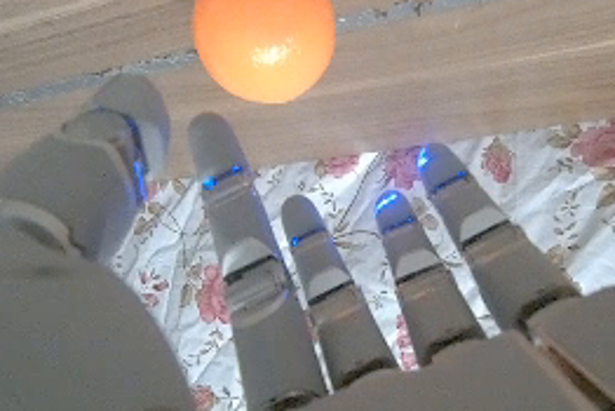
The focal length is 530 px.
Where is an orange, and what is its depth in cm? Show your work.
Pixel: (261, 17)
Edges: (193, 22), (334, 22)
Span in the image = 334 − 193 = 141 px
Actual span ≈ 7.0 cm
Distance = focal length × actual span / span in the image = 530 × 7.0 / 141 = 26.3 cm
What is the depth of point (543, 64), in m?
0.419
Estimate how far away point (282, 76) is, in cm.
26.9
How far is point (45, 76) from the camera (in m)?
0.400
